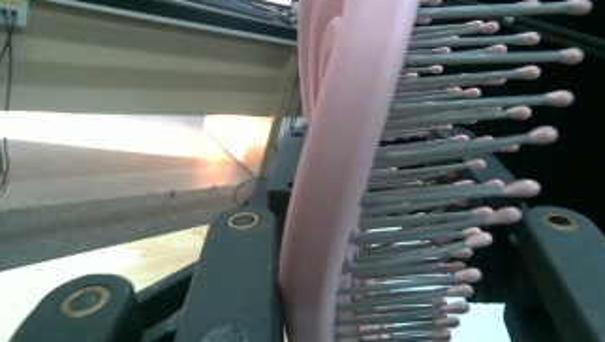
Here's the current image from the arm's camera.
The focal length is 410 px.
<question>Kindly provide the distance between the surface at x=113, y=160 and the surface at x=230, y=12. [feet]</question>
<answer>2.8 feet.</answer>
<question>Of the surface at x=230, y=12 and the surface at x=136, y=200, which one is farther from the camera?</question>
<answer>The surface at x=136, y=200.</answer>
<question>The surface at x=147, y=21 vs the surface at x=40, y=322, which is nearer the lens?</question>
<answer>The surface at x=40, y=322.</answer>
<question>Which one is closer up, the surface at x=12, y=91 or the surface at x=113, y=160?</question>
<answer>The surface at x=12, y=91.</answer>
